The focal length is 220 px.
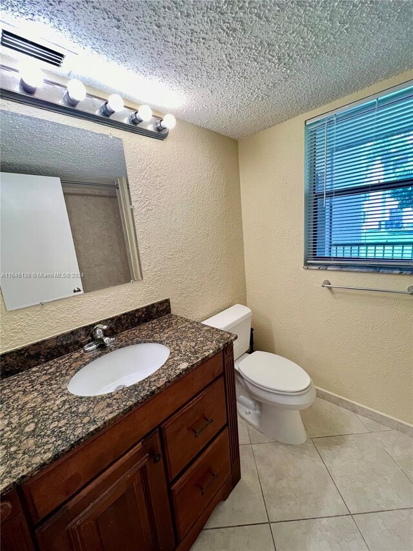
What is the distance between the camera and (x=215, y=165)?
1665 millimetres

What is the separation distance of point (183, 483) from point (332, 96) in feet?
6.85

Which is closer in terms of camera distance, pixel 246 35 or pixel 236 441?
pixel 246 35

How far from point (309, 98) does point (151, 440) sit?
1.86m

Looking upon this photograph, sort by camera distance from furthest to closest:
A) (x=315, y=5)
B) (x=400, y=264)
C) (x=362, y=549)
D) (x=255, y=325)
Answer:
(x=255, y=325)
(x=400, y=264)
(x=362, y=549)
(x=315, y=5)

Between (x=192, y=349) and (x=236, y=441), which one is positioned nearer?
(x=192, y=349)

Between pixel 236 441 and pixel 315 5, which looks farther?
pixel 236 441

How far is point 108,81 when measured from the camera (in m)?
1.04

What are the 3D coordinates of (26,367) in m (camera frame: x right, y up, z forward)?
(-0.75, -0.38, 0.93)

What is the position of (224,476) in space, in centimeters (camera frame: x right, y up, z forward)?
(9, -101, 113)

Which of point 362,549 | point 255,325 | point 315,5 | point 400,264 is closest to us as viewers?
point 315,5

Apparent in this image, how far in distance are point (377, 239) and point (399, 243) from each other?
0.10 metres

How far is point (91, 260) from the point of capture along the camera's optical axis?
1.10 meters

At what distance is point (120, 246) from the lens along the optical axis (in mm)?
1199

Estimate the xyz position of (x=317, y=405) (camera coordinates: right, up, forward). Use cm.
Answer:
(86, -100, 172)

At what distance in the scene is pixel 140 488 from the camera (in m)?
0.75

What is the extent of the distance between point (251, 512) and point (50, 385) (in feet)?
3.76

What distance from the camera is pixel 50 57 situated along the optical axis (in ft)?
2.83

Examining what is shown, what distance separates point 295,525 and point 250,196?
198 cm

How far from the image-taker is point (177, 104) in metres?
1.26

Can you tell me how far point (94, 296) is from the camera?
1128 mm

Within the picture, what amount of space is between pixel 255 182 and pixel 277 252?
59 cm

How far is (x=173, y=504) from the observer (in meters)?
0.87
